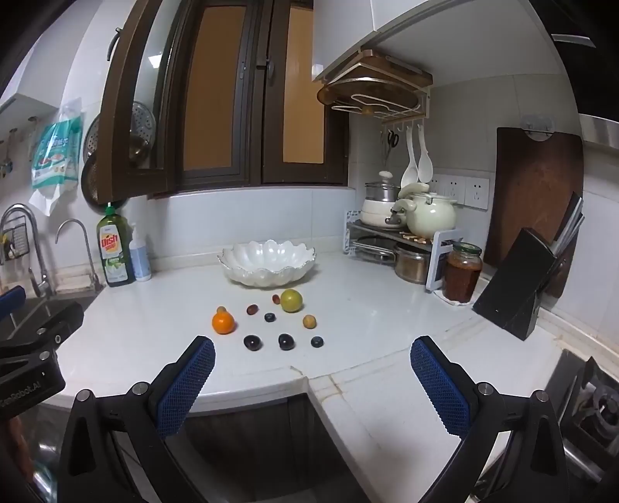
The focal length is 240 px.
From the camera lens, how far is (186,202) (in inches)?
27.15

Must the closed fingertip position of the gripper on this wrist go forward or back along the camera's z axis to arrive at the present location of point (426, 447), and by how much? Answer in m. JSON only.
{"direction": "forward", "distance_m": 0.071}

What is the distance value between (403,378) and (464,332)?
0.212 m

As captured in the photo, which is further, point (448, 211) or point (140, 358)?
point (448, 211)

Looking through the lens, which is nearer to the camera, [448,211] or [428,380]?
[428,380]

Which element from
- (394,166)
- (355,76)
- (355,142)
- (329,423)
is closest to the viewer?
(329,423)

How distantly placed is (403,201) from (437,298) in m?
0.280

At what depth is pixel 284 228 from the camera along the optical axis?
85.4 centimetres

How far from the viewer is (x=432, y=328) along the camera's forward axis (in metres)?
0.443

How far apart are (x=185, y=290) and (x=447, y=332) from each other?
0.648m

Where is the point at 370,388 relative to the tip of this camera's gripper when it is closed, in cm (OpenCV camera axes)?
(8.1, 14.0, 17.7)

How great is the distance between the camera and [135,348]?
33.9 centimetres

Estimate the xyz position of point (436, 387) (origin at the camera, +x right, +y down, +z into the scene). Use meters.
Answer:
(0.050, 0.050, 0.079)

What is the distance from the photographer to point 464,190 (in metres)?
0.598

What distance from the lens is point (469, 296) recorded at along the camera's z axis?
0.525 metres

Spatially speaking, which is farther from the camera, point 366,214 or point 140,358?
point 366,214

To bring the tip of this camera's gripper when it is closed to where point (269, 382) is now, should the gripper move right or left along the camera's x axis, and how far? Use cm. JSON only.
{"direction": "left", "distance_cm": 6.4}

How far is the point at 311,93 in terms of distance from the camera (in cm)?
78.2

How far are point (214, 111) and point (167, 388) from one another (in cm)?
99.0

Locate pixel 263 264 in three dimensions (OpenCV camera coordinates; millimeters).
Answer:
(-160, -4, 763)

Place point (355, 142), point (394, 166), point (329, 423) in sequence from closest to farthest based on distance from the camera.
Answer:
point (329, 423) < point (394, 166) < point (355, 142)

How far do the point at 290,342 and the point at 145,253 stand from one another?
56.1 cm

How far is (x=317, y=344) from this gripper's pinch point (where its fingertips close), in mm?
285

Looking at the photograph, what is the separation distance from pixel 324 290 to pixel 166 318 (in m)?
0.393

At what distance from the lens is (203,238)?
2.473ft

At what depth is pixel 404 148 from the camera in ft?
2.261

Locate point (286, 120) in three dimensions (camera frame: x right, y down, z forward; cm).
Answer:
(-10.3, -55.6, 78.9)
